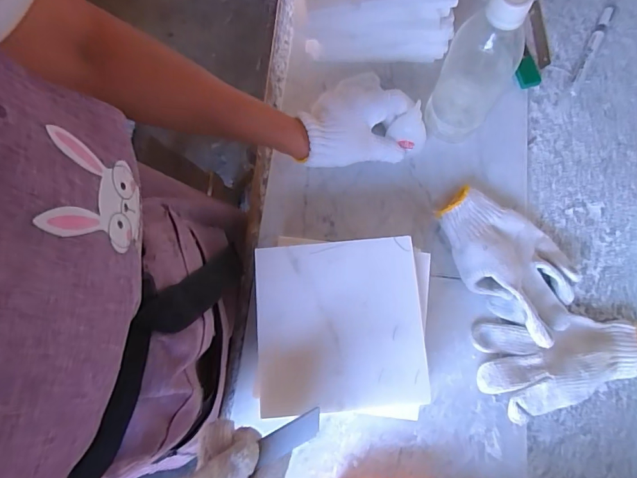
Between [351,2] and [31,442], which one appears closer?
[31,442]

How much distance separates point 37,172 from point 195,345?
207 mm

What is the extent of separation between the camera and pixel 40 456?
0.195m

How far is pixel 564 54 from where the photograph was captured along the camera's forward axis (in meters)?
0.516

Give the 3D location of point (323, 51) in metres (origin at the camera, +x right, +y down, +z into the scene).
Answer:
(0.007, -0.220, 0.481)

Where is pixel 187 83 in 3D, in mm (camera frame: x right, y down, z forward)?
(-111, -133, 358)

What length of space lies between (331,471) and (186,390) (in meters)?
0.183

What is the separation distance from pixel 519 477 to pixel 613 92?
463mm

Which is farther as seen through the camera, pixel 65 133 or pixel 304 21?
pixel 304 21

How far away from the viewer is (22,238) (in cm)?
17.6

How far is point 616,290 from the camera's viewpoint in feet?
1.515

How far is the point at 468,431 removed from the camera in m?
0.434

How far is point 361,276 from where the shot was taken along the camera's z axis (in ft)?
1.314

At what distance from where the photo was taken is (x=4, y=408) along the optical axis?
17.5 cm

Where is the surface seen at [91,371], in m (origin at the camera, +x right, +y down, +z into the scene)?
(-0.110, 0.064, 0.216)

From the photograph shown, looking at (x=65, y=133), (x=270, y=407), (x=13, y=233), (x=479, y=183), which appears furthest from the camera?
(x=479, y=183)

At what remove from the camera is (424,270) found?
1.337ft

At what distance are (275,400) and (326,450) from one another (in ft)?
0.317

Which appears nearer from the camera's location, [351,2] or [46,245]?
[46,245]

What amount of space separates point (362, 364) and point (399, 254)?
0.106m

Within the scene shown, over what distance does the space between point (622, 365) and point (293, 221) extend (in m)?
0.379

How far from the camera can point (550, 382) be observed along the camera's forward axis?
1.335 feet

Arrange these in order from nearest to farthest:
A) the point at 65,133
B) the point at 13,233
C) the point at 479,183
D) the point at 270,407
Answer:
the point at 13,233 < the point at 65,133 < the point at 270,407 < the point at 479,183
